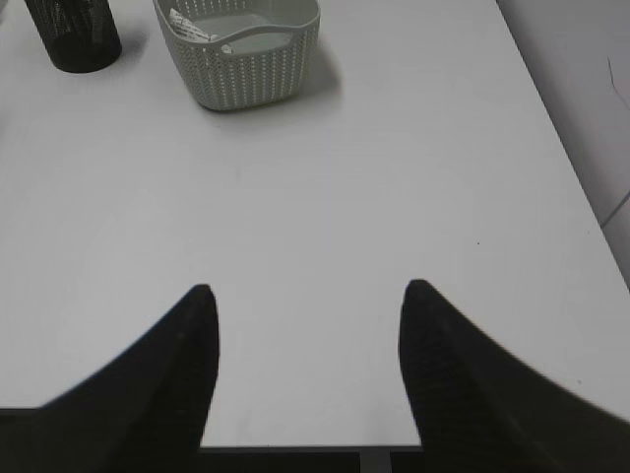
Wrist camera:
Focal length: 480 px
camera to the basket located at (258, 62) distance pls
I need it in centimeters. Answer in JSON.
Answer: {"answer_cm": 44.7}
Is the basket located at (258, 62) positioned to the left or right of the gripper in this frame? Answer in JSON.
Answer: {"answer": "left"}
